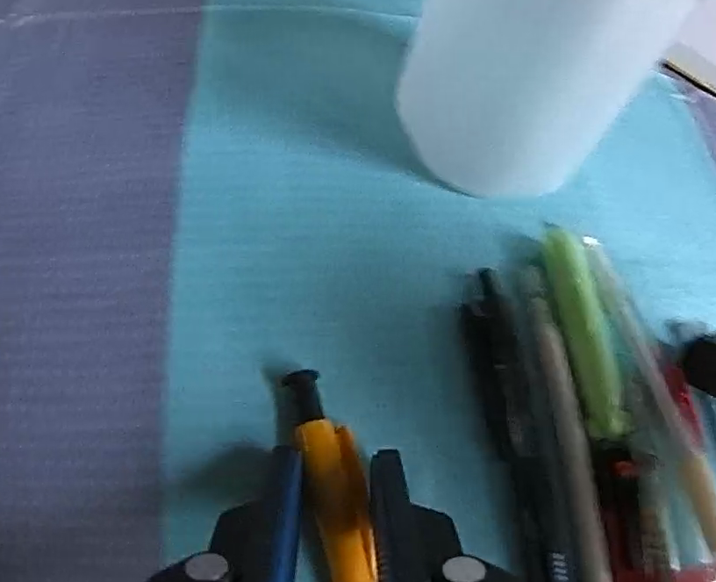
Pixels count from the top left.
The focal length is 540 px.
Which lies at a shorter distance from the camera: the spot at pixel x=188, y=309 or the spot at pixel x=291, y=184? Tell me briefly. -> The spot at pixel x=188, y=309, it seems.
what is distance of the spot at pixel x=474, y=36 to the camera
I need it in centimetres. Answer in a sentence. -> I'd estimate 13.5cm.
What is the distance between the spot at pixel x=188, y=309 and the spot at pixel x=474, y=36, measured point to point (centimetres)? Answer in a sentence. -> My estimate is 10.8cm.
